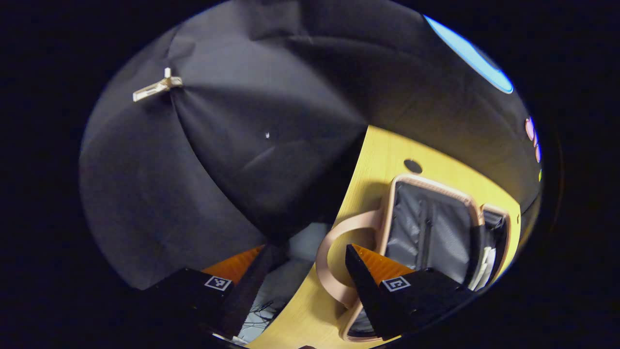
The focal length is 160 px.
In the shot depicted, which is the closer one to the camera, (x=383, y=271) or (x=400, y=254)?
(x=383, y=271)

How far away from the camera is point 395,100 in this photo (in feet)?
1.166

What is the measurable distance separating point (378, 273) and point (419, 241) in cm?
16.6

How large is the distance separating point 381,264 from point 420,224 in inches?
6.53

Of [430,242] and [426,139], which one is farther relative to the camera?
[426,139]

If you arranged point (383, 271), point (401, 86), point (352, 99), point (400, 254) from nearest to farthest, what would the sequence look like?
point (383, 271) < point (400, 254) < point (401, 86) < point (352, 99)

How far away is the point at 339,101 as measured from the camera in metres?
0.424

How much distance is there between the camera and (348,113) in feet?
1.519

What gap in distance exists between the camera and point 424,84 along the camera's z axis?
0.254 m

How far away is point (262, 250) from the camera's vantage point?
0.392 ft

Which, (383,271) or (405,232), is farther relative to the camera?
(405,232)

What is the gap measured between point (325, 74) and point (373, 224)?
43.8cm

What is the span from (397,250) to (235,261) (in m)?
0.201

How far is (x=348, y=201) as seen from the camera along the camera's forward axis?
314mm

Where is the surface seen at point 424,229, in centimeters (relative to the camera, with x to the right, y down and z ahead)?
(18.1, 9.6, 19.6)

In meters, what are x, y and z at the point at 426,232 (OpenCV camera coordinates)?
(0.187, 0.103, 0.191)

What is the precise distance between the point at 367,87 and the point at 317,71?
0.495 ft

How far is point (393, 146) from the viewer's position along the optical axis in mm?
434

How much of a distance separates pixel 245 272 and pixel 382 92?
505mm

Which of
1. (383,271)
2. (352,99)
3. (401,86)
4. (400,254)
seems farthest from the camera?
(352,99)

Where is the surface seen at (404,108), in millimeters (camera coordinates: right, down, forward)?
(273, -234, 367)

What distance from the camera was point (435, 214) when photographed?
20.9 centimetres

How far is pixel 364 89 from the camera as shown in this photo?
1.207 feet
